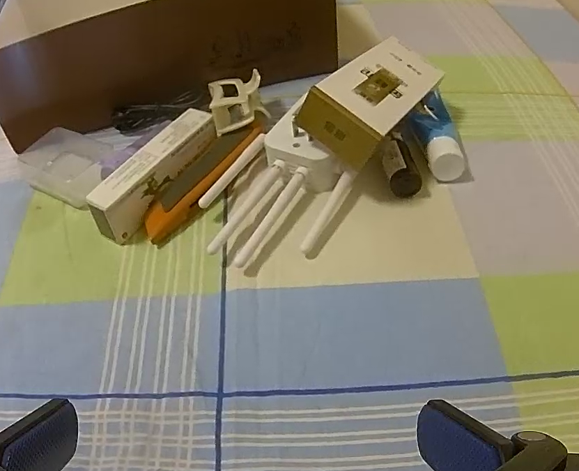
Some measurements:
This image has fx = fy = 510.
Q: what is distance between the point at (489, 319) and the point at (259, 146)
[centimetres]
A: It comes to 22.3 centimetres.
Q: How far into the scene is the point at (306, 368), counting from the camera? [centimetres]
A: It's about 30.4 centimetres away.
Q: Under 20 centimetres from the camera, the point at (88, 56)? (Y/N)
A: N
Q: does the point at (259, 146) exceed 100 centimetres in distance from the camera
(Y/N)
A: N
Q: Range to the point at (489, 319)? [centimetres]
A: Close to 31.5 centimetres.
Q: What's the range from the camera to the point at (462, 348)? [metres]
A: Its depth is about 0.303 metres.
